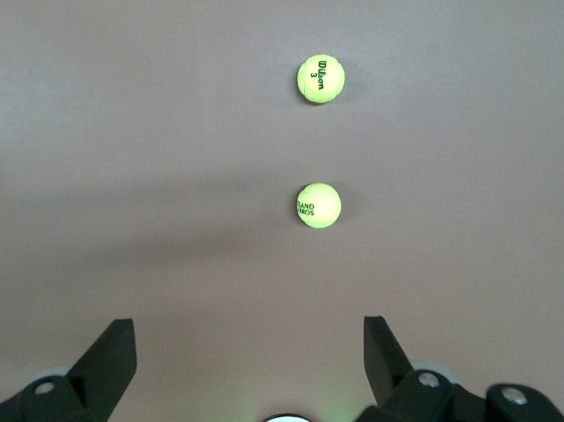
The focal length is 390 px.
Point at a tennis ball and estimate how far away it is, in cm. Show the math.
Position in the image: (320, 75)
Edges: (304, 95), (337, 62)
Span in the image = sqrt((337 - 304)^2 + (95 - 62)^2) = 47 px
Real span: about 6.5 cm
Depth = focal length * real span / span in the image = 390 * 6.5 / 47 = 53.9 cm
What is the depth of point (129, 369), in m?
0.15
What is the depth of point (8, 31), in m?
0.58
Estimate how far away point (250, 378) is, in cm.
69.0
